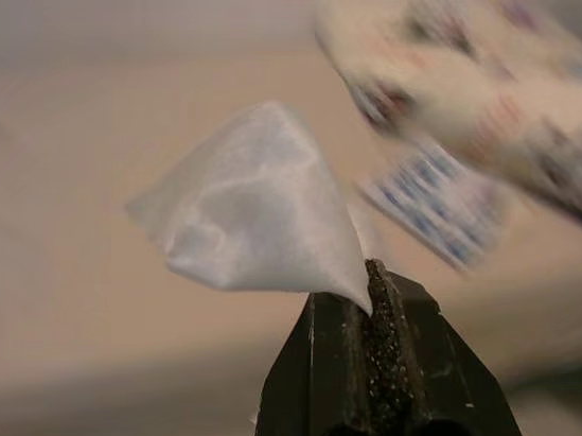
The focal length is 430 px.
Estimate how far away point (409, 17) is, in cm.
109.5
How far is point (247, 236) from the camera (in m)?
0.080
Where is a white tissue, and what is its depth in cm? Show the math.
Position in the image: (249, 212)
Edges: (210, 285), (337, 188)
Apparent size = √((337 − 210)² + (285 − 188)²) = 160 px
Physical size ≈ 3.1 cm
Distance from the camera = focal length × physical size / apparent size = 430 × 3.1 / 160 = 8.3 cm
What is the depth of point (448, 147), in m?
0.713
